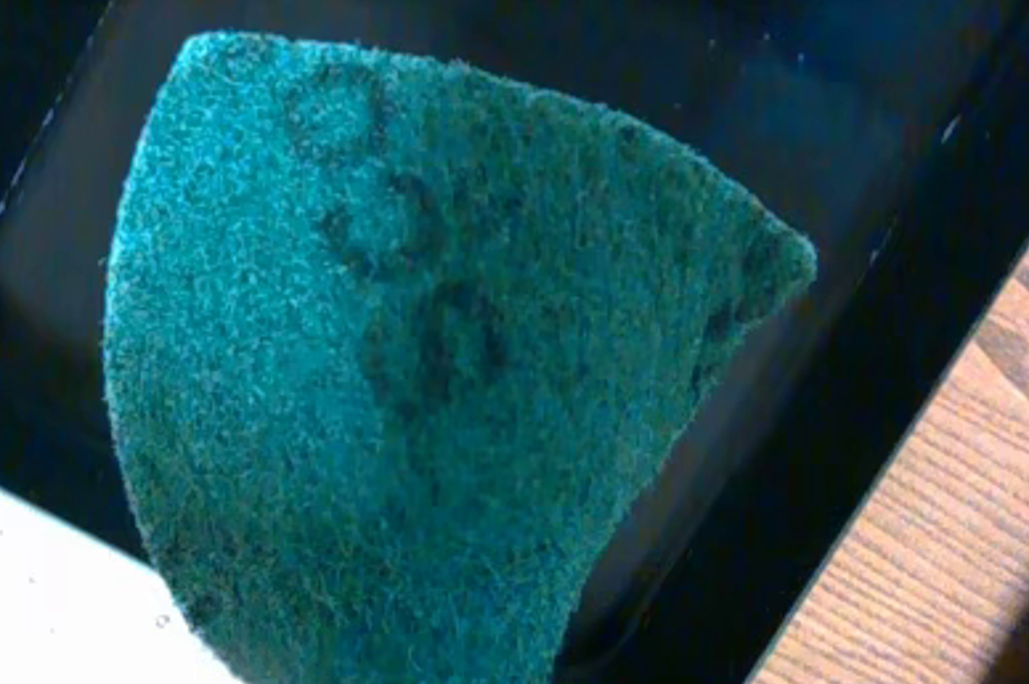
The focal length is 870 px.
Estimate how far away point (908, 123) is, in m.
0.194
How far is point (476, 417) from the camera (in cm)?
6.5
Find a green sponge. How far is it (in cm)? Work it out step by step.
Pixel: (444, 285)
Opposite edges: (210, 643), (539, 92)
Span in the image = √((539 − 210)² + (643 − 92)²) = 642 px
Physical span ≈ 5.1 cm
Distance = focal length × physical span ÷ span in the image = 870 × 5.1 ÷ 642 = 6.9 cm
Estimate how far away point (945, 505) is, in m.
0.208
